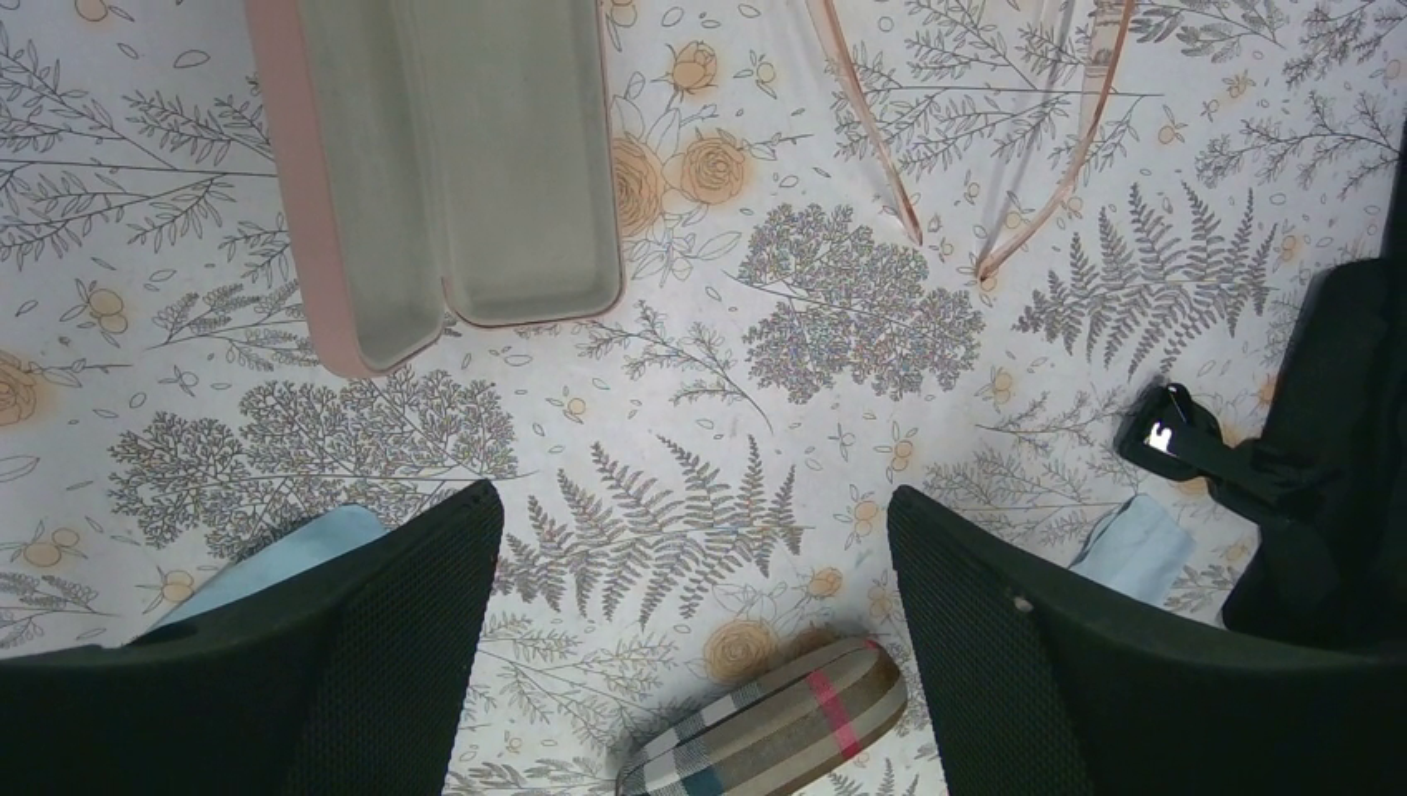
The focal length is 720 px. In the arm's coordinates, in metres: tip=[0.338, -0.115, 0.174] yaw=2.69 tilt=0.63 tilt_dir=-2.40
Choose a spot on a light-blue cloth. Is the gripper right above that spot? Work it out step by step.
Light-blue cloth: at (349, 526)
Going straight down, the gripper lands at: (599, 339)
Offset right in the image ≈ -0.108 m
Offset up in the image ≈ -0.075 m
Image right, in the arm's axes = (cos(yaw), sin(yaw)) = (cos(2.69), sin(2.69)) = (-0.900, 0.436)
Image up, in the arm's axes = (-sin(yaw), cos(yaw)) = (-0.436, -0.900)
Move = offset right · image right + offset up · image up = -0.108 · (-0.900, 0.436) + (-0.075) · (-0.436, -0.900) = (0.130, 0.020) m
Target = tip + move = (0.338, -0.115) + (0.130, 0.020) = (0.468, -0.095) m
Distance to move = √(0.130² + 0.020²) = 0.132 m
Lined up (within 0.02 m)? 0.132 ≥ 0.02, so no
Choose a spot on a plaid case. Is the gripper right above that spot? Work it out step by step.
Plaid case: at (754, 747)
Going straight down, the gripper lands at: (599, 339)
Offset right in the image ≈ 0.062 m
Offset up in the image ≈ -0.197 m
Image right, in the arm's axes = (cos(yaw), sin(yaw)) = (cos(2.69), sin(2.69)) = (-0.900, 0.436)
Image up, in the arm's axes = (-sin(yaw), cos(yaw)) = (-0.436, -0.900)
Move = offset right · image right + offset up · image up = 0.062 · (-0.900, 0.436) + (-0.197) · (-0.436, -0.900) = (0.030, 0.204) m
Target = tip + move = (0.338, -0.115) + (0.030, 0.204) = (0.368, 0.089) m
Distance to move = √(0.030² + 0.204²) = 0.206 m
Lined up (within 0.02 m)? 0.206 ≥ 0.02, so no
